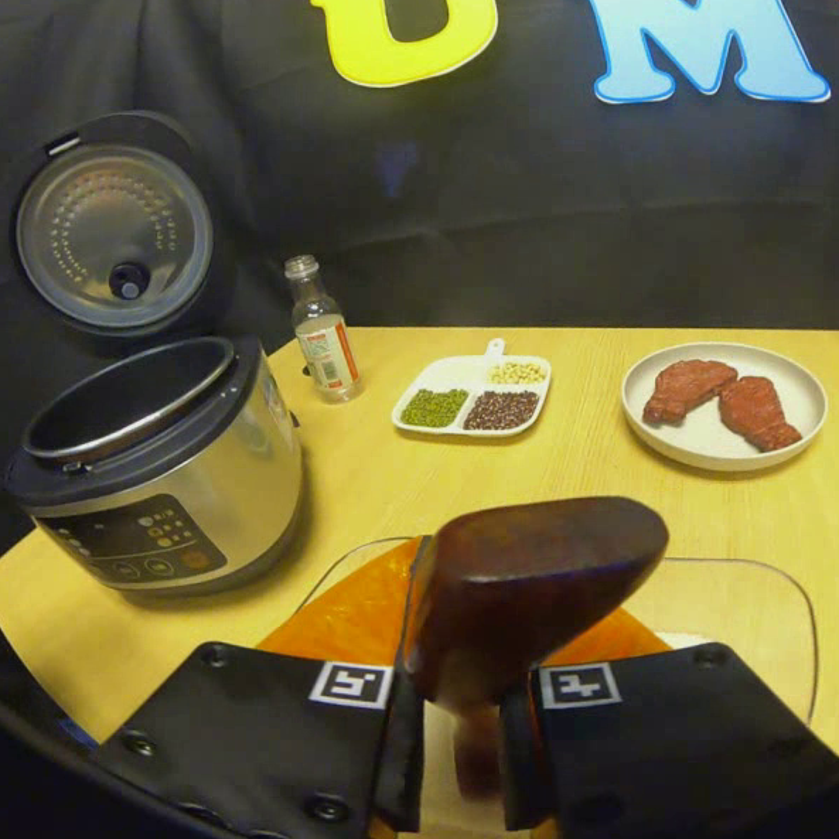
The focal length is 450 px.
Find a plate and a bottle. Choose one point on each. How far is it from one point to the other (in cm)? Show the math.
Plate: at (452, 374), depth ~ 56.1 cm
Bottle: at (320, 324), depth ~ 51.3 cm
Gap in the image plane ~ 17.0 cm
Depth gap = 56.1 - 51.3 = 4.8 cm
Total distance = sqrt(gap in the image plane**2 + depth gap**2) = sqrt(17.0**2 + 4.8**2) = 17.7 cm
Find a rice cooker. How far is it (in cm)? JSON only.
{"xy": [156, 466], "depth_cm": 20.4}
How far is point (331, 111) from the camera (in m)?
0.599
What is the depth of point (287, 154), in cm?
65.8
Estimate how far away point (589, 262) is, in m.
0.625
